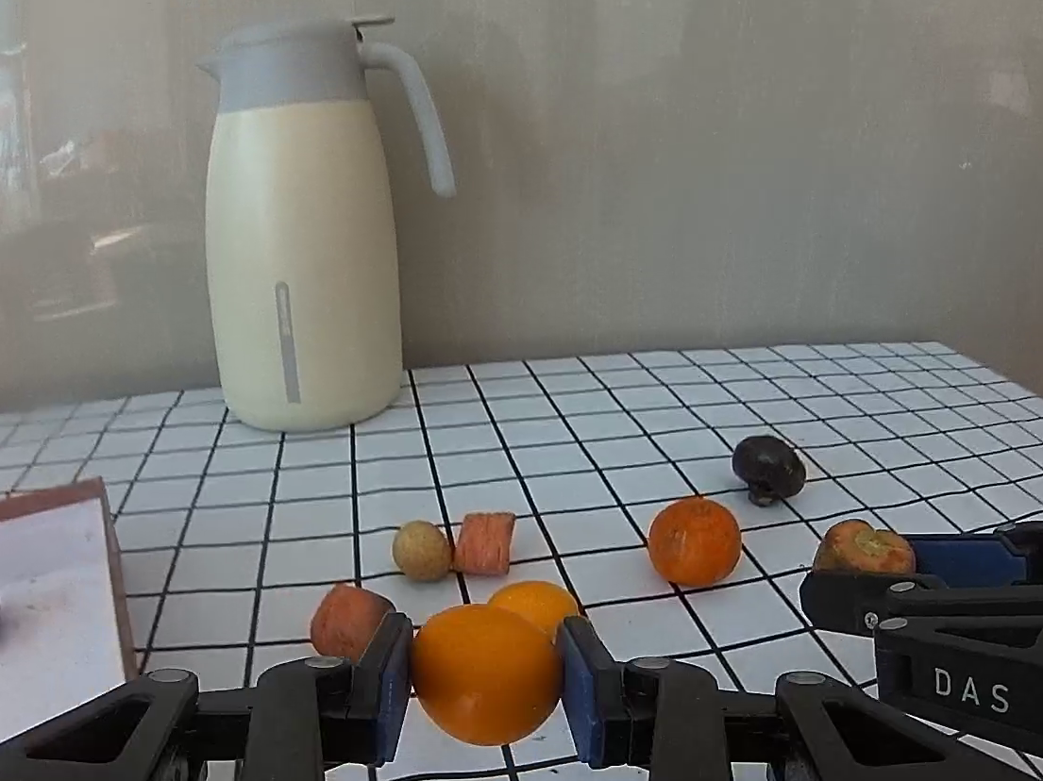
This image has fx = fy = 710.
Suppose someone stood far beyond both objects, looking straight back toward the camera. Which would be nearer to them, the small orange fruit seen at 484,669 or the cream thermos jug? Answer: The cream thermos jug
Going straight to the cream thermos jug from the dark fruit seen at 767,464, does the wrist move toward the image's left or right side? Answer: Left
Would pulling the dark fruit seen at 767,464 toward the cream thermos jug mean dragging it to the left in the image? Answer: Yes
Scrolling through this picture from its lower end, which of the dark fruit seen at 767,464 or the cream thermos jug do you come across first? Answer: The dark fruit
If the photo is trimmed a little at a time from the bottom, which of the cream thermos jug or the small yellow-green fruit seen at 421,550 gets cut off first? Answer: The small yellow-green fruit
